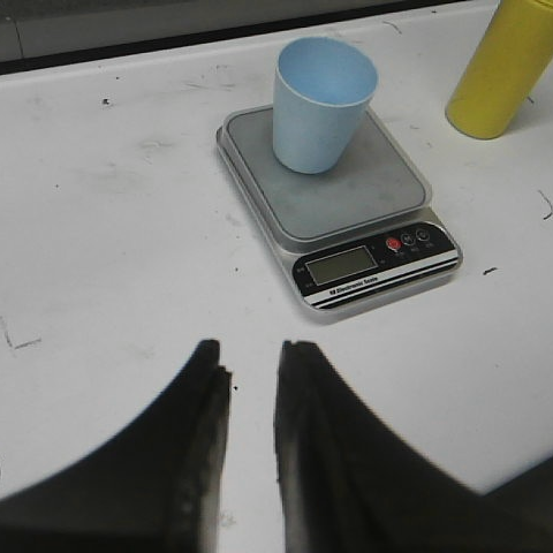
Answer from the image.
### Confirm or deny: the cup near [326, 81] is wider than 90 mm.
No.

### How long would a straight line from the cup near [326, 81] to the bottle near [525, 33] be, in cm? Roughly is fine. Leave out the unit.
18

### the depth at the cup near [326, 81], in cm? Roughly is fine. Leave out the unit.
45

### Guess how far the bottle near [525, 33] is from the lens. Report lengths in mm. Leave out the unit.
477

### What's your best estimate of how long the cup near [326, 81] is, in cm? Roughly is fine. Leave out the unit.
10

